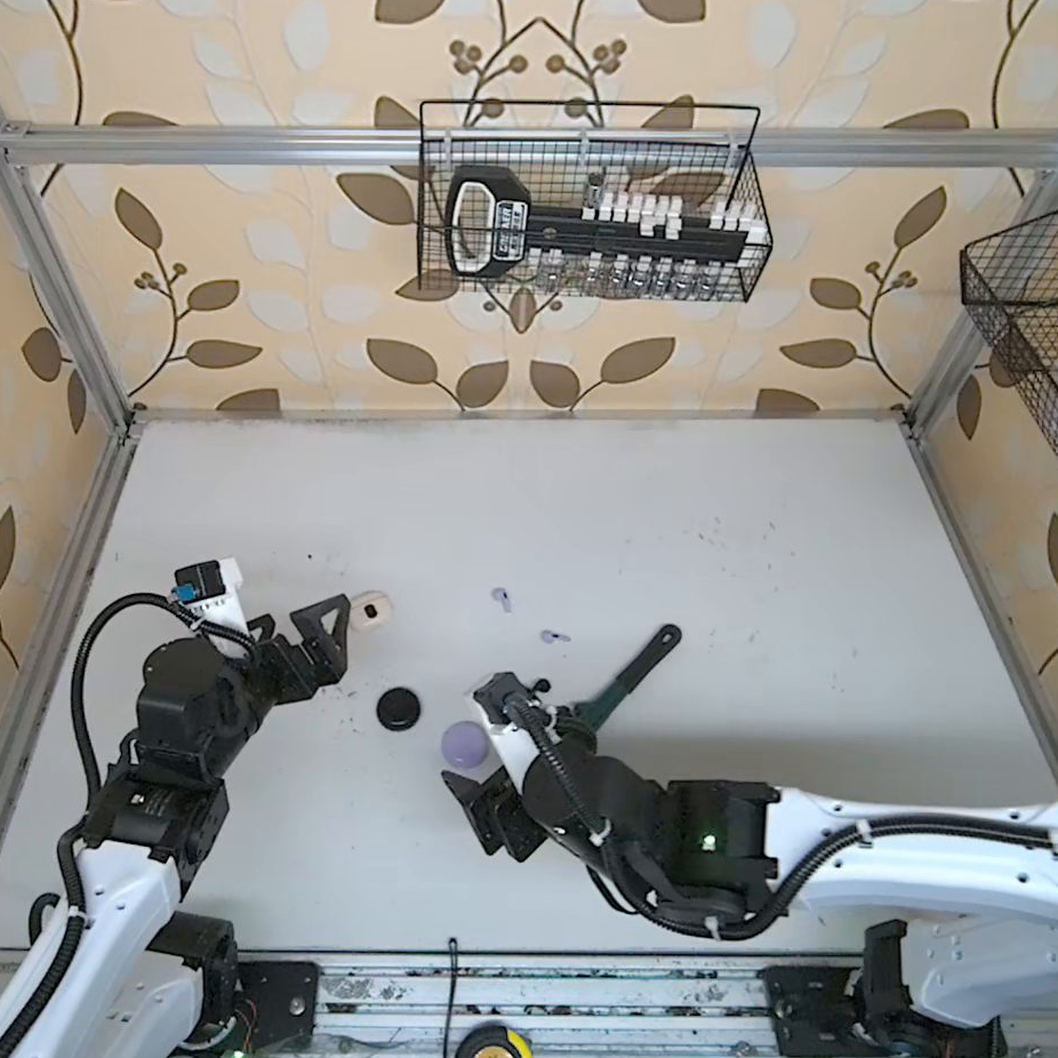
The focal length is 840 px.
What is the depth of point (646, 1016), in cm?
75.8
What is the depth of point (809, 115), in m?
0.92
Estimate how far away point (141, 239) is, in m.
1.04
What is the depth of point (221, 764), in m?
0.65
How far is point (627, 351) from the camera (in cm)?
117.6
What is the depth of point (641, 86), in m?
0.90
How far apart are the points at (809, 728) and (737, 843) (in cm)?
43.9
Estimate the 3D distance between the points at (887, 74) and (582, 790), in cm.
80.8
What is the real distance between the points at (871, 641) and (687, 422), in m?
0.39
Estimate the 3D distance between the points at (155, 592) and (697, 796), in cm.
45.4
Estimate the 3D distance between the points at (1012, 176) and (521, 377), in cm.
63.5
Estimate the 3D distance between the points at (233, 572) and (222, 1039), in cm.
40.4
